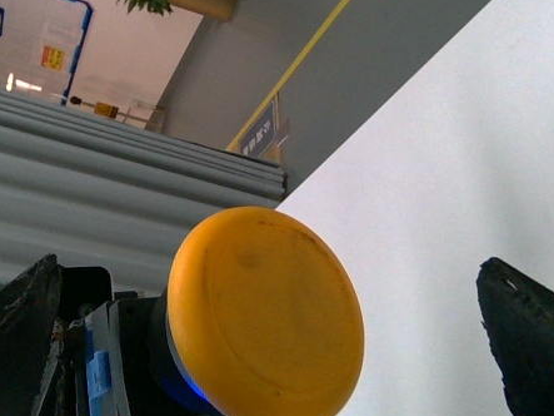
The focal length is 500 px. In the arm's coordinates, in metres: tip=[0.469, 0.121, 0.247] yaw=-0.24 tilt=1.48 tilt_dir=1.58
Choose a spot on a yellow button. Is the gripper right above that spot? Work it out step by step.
Yellow button: at (266, 320)
Spot straight below the gripper: right of the picture
Offset right in the picture ≈ 0.015 m, ignoring height (the point only appears left of the landing spot because of the viewpoint)
Offset up in the picture ≈ -0.019 m
Picture right, in the arm's axes = (cos(yaw), sin(yaw)) = (cos(-0.24), sin(-0.24)) = (0.971, -0.238)
Picture up, in the arm's axes = (-sin(yaw), cos(yaw)) = (0.238, 0.971)
Move = offset right × picture right + offset up × picture up = 0.015 × (0.971, -0.238) + (-0.019) × (0.238, 0.971) = (0.010, -0.022) m
Target = tip + move = (0.469, 0.121) + (0.010, -0.022) = (0.479, 0.099) m
Distance to move = √(0.010² + (-0.022)²) = 0.024 m
Lined up (within 0.02 m)? 0.024 ≥ 0.02, so no
